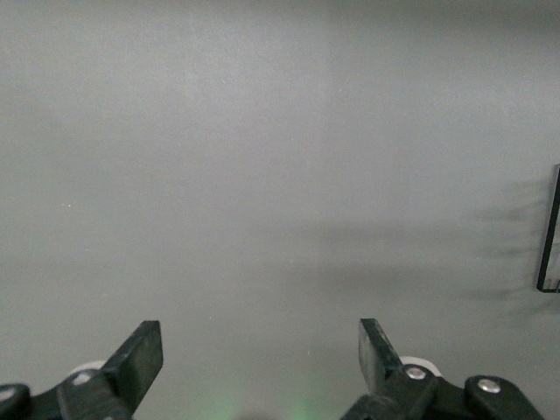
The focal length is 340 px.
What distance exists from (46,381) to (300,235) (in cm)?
57.0

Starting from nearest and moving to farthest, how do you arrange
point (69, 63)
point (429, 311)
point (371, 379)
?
point (371, 379) < point (69, 63) < point (429, 311)

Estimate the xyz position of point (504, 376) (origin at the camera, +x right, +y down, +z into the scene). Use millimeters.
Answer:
(421, 309, 638)

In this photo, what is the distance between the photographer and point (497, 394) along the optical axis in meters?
0.09

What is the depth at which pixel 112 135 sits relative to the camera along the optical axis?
21.57 inches

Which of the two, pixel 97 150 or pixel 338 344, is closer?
pixel 97 150

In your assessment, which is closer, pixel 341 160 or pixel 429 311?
pixel 341 160

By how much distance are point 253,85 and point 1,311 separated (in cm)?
61.3

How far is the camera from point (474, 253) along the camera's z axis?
23.13 inches

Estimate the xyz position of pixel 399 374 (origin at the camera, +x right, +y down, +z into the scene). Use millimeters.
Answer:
(37, 51, 107)

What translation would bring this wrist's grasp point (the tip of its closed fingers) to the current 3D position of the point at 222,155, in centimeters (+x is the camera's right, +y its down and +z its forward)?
(-8.7, -15.8, 38.9)

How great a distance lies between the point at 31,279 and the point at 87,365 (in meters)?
0.19

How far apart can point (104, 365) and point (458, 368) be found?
27.37 inches

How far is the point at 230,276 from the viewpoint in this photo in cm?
60.1

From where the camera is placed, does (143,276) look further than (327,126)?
Yes

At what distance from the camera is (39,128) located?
0.55 m

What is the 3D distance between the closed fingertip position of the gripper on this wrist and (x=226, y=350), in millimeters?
517

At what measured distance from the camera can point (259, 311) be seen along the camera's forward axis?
0.61 metres

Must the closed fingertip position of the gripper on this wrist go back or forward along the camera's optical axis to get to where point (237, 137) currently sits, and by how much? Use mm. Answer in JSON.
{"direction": "forward", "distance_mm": 382}

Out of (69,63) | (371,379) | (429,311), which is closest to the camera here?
(371,379)

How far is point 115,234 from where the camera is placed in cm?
58.6

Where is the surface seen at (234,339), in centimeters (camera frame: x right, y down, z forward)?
(-9.0, 23.5, 62.9)

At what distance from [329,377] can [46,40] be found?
74.4 cm

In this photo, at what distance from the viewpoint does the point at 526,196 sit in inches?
22.23

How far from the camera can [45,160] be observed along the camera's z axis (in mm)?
558

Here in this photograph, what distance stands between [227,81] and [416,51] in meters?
0.29

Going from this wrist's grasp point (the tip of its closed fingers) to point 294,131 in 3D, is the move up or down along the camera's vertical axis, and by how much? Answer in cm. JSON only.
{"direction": "up", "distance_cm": 19.4}
